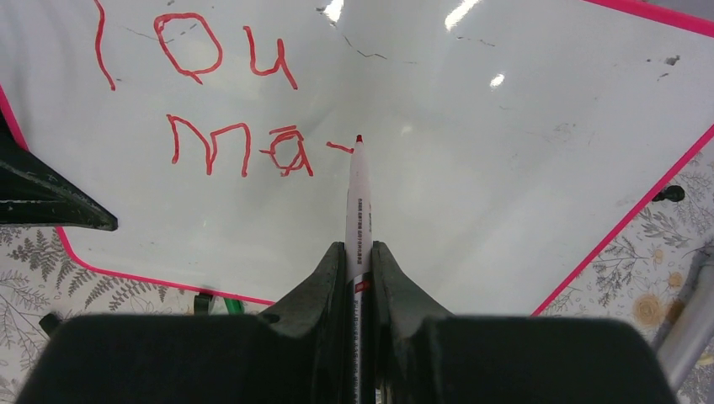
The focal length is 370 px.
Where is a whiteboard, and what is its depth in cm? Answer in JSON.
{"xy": [526, 107], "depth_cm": 20.8}
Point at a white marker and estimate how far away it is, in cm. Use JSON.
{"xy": [358, 385], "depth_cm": 9.3}
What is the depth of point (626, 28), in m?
0.181
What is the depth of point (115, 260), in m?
0.314
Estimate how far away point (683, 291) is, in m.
0.448
